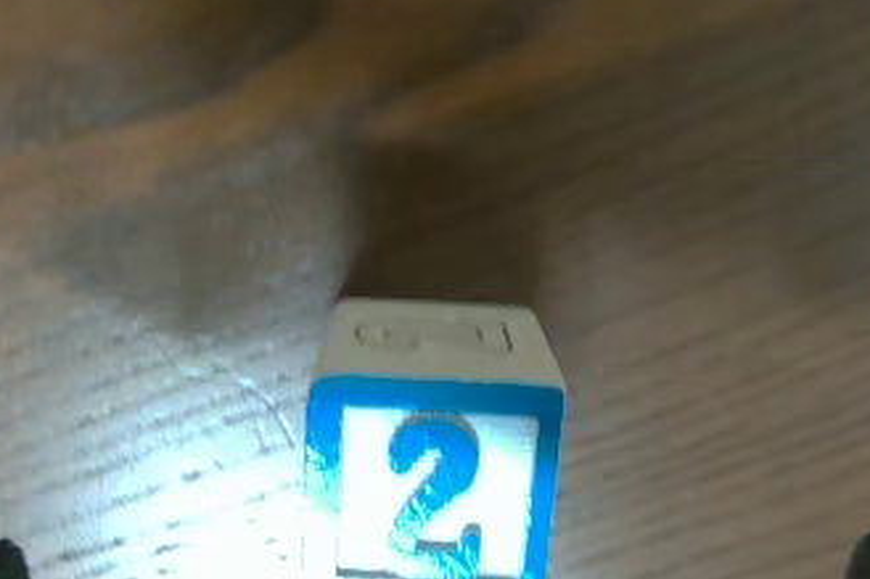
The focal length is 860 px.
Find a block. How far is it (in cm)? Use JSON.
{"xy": [437, 389], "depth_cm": 9.9}
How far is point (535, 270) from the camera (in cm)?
12.6
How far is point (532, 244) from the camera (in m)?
0.125
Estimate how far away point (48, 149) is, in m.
0.121
